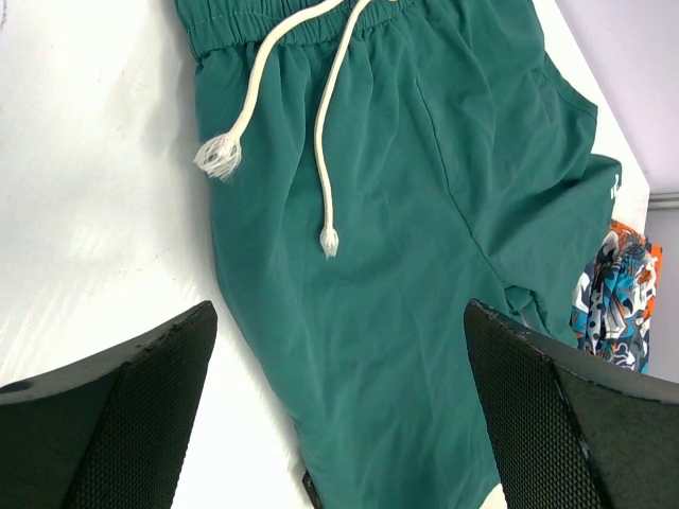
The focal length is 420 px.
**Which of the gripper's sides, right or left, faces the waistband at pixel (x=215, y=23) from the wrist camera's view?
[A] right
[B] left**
[B]

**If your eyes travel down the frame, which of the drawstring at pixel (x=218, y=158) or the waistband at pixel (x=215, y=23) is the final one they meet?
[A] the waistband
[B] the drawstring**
[B]

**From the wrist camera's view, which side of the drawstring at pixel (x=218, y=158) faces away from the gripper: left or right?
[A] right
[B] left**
[B]

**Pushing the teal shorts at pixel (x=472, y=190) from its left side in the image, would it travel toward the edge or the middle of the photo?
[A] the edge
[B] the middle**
[A]

